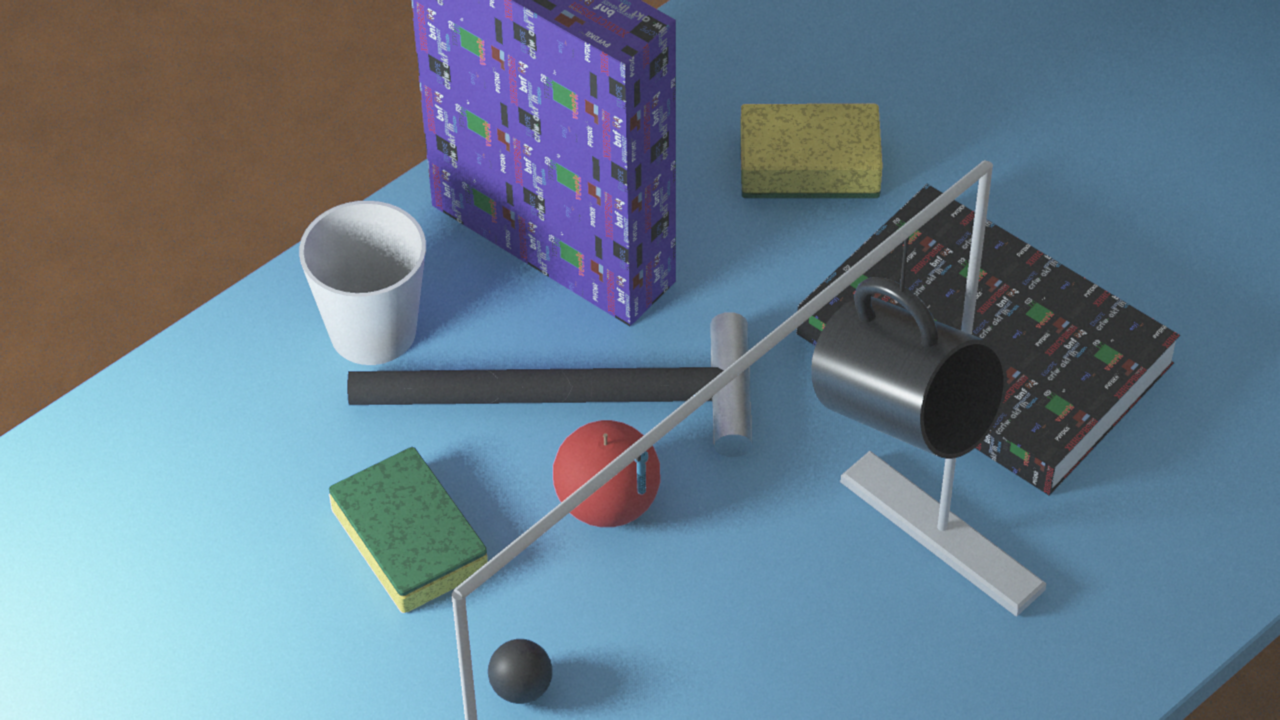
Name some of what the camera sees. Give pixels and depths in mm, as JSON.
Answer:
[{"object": "mug", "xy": [898, 368], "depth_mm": 1738}, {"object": "ball", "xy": [520, 671], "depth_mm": 1900}]

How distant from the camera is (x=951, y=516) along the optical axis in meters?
2.01

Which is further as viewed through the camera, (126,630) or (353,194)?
(353,194)

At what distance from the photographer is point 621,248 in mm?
2066

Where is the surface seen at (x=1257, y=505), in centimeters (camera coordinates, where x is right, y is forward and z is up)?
(42.8, 202.5, -10.1)

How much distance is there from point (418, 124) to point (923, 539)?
4.080 feet

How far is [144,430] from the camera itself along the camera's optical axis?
6.809 feet

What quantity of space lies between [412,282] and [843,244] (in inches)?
13.31

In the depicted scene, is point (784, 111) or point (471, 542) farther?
point (784, 111)

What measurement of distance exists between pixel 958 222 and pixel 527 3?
15.33 inches

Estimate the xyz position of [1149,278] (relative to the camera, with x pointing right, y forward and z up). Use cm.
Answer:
(37.5, 215.4, 6.0)

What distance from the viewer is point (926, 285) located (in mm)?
2109

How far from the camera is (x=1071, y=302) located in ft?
6.88

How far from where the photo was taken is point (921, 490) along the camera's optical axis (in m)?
2.02

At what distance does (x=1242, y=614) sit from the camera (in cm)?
196.9

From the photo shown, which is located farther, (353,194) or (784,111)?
(353,194)

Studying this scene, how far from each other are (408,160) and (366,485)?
3.627ft

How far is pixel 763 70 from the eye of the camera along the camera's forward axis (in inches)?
90.16
